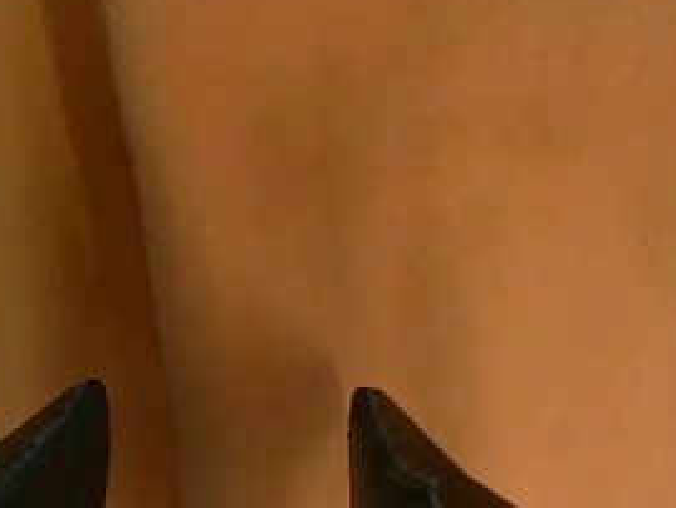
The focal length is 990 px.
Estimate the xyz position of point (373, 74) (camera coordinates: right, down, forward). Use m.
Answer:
(0.005, -0.026, 0.144)

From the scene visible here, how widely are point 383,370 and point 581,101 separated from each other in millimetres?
52

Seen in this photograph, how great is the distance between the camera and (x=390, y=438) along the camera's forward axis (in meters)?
0.122

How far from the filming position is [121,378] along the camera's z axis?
0.159m

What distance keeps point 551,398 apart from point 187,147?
0.249 ft

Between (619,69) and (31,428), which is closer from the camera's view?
(31,428)

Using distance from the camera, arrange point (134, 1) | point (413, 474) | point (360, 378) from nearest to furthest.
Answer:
point (413, 474)
point (134, 1)
point (360, 378)

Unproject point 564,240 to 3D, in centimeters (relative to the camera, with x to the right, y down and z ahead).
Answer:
(3.5, -0.2, 15.8)

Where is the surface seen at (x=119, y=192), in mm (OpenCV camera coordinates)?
(-33, -9, 146)

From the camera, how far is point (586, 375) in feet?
0.553

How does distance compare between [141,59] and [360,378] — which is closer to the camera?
[141,59]

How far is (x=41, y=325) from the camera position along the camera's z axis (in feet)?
0.509

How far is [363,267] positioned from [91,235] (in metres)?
0.042

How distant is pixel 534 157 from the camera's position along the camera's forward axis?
5.94 inches

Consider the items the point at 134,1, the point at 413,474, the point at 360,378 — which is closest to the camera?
the point at 413,474

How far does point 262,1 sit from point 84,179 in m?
0.037

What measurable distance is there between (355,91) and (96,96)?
3.7 cm

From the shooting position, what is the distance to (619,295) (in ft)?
0.531

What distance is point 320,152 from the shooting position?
14.7 centimetres

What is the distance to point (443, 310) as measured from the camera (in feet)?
0.530

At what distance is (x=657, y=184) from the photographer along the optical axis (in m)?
0.154

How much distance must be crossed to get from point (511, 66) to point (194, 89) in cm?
4.5
